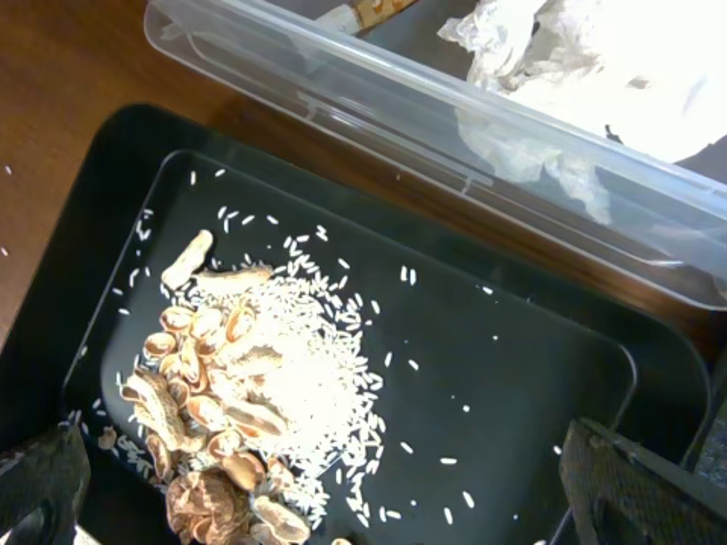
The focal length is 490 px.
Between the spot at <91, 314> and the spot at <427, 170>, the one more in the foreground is the spot at <427, 170>.
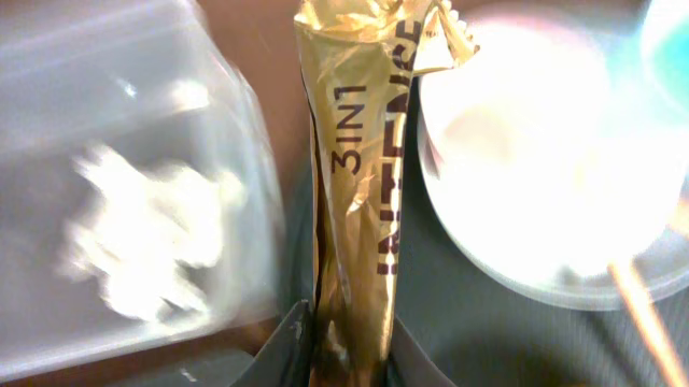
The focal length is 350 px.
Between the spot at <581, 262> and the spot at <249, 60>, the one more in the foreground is the spot at <581, 262>.
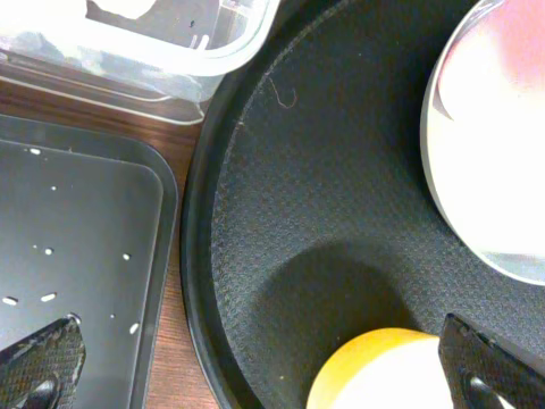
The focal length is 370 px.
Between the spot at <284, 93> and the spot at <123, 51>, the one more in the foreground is the spot at <123, 51>.
